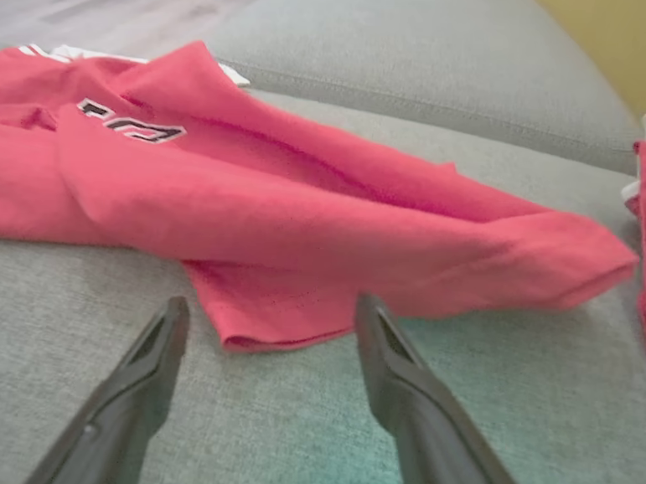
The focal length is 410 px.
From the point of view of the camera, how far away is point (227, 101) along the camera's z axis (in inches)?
7.78

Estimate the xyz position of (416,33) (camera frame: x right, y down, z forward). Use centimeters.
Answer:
(11.4, -25.9, 55.6)

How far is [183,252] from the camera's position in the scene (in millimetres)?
136

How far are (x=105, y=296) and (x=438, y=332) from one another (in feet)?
0.408

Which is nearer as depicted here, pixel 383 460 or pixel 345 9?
pixel 383 460

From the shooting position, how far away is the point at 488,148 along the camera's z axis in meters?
0.322

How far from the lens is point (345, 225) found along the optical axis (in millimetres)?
132

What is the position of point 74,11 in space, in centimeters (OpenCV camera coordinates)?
(-96.1, -90.4, 154.5)

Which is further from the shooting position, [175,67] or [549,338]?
[175,67]

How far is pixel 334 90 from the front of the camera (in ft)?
1.597

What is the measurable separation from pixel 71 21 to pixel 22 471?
5.993 feet

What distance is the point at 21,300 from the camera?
0.132 metres

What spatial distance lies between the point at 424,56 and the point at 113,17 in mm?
1533

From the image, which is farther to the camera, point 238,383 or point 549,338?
point 549,338

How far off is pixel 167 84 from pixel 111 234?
11.5cm

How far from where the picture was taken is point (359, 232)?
132mm

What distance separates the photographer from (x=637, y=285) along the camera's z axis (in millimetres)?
211

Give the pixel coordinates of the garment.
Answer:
[198,182]
